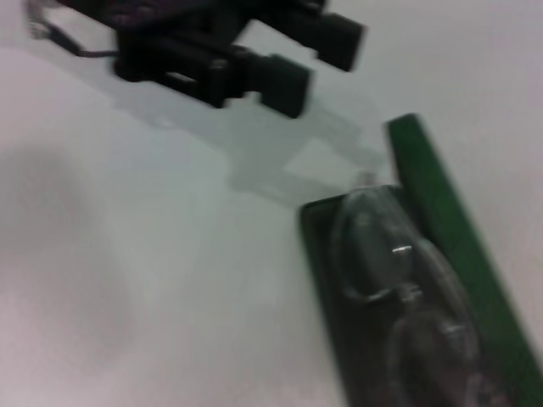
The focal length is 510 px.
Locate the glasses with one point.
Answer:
[390,281]

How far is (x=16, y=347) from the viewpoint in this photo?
0.282 m

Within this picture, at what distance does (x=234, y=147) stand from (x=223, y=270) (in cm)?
9.5

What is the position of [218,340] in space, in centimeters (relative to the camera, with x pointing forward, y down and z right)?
(28.3, 7.5, -3.2)

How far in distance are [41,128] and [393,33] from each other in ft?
0.914

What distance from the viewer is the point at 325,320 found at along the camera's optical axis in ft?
0.932

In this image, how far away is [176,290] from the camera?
299mm

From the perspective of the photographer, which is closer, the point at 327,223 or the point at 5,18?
the point at 327,223

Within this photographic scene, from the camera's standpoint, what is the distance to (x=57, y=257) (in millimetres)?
312

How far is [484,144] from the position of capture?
1.157 ft

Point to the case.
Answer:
(441, 246)

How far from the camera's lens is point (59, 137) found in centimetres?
36.5

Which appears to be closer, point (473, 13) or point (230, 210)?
point (230, 210)

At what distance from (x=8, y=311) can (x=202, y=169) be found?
5.63 inches

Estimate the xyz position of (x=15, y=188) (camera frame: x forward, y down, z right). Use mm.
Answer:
(341, -11, -172)

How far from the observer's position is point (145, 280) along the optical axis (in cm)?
30.3

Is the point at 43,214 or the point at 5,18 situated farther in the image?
the point at 5,18

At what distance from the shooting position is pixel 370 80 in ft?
1.277

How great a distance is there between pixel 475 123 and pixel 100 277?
26.9 centimetres
